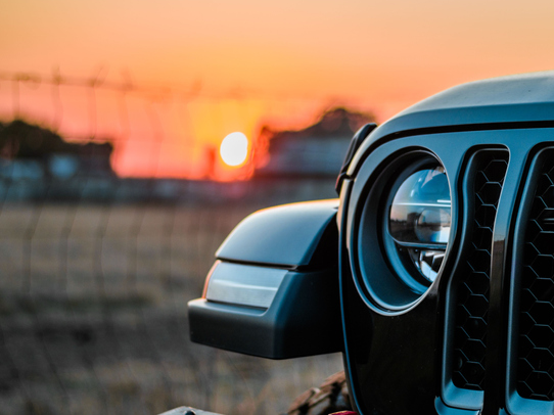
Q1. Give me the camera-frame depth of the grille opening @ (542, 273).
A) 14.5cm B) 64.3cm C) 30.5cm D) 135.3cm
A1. D

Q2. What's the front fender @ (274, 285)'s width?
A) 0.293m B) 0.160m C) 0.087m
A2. A

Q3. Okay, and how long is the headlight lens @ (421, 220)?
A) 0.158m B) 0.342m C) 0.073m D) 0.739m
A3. A

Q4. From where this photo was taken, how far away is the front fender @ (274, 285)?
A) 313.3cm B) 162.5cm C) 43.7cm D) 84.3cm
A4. B

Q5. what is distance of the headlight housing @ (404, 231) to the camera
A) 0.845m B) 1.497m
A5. B

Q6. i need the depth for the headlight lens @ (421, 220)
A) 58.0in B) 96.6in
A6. A

